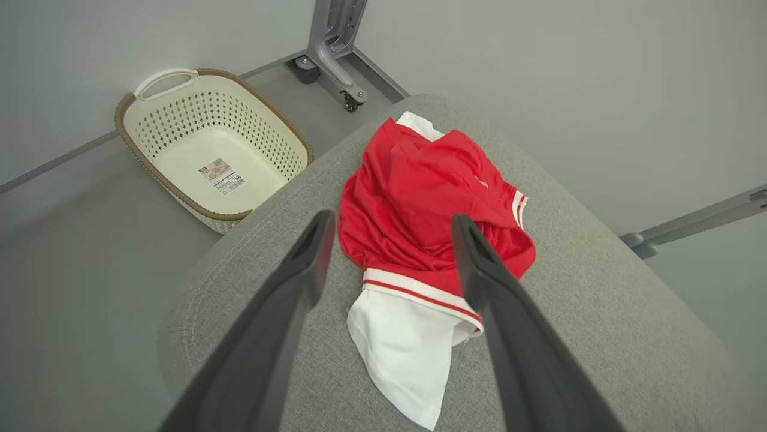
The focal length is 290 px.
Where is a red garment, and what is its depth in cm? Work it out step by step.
Position in the image: (424, 180)
Opposite edges: (346, 184), (534, 256)
Apparent size = √((534 - 346)² + (256 - 184)²) = 201 px
Physical size ≈ 20.7 cm
Distance from the camera = focal length × physical size / apparent size = 290 × 20.7 / 201 = 29.9 cm
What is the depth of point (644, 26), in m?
0.483
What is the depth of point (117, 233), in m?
0.525
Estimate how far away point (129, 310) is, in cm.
48.4
